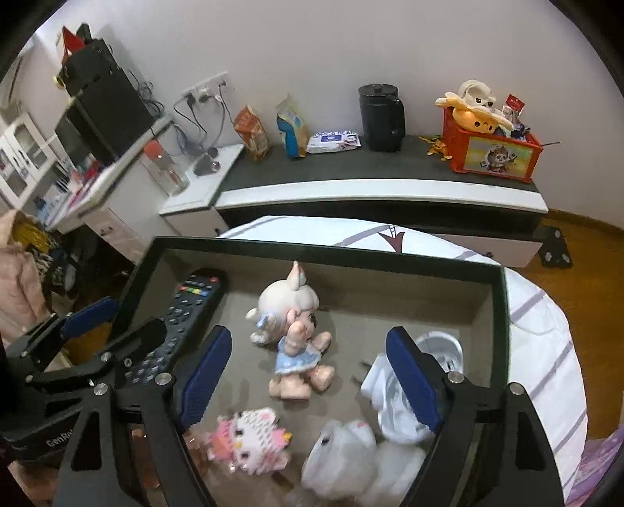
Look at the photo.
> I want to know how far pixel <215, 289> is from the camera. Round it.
It's roughly 0.20 metres from the lens.
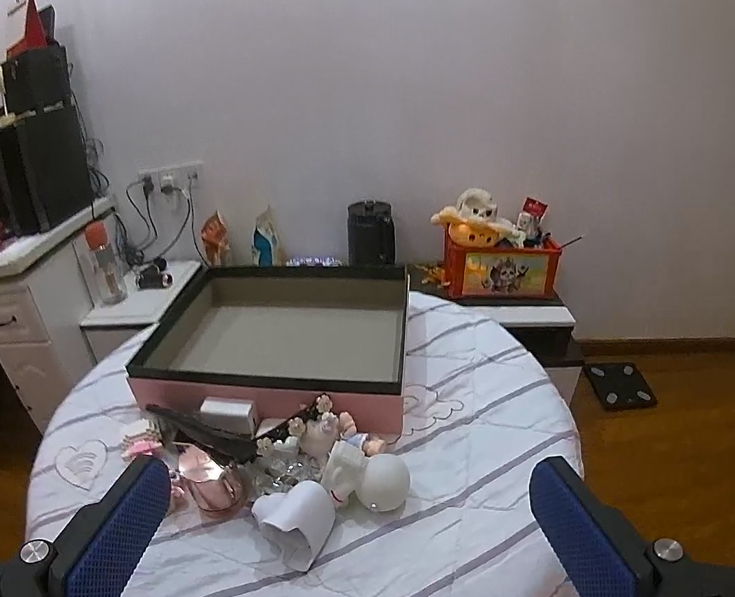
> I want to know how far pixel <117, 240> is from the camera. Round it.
It's roughly 1.36 metres from the lens.
